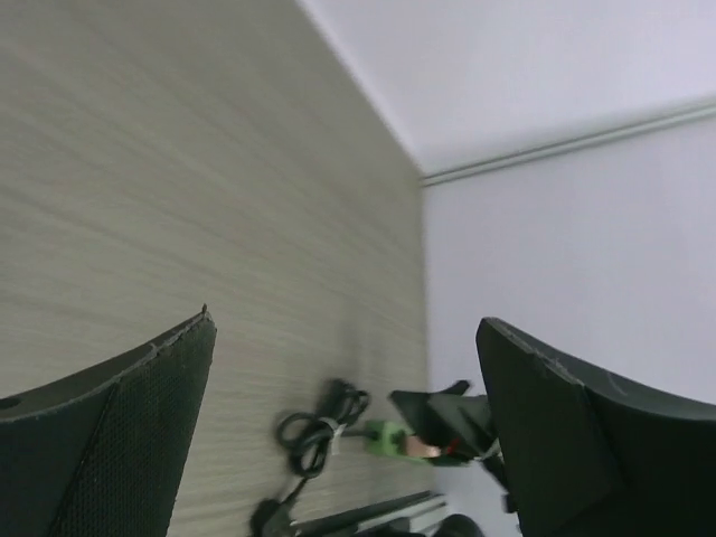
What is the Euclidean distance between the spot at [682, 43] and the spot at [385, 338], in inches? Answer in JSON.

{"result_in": 26.7}

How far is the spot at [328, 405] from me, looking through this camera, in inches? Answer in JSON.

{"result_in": 21.1}

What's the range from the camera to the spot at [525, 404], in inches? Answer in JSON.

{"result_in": 4.3}

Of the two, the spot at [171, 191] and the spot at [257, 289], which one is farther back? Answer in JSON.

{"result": "spot at [257, 289]"}

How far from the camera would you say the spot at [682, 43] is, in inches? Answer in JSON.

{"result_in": 27.7}

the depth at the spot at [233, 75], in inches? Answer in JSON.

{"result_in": 18.3}

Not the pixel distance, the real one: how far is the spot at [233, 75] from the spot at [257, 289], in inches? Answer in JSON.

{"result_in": 9.0}

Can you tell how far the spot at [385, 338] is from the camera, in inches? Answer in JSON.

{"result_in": 27.9}

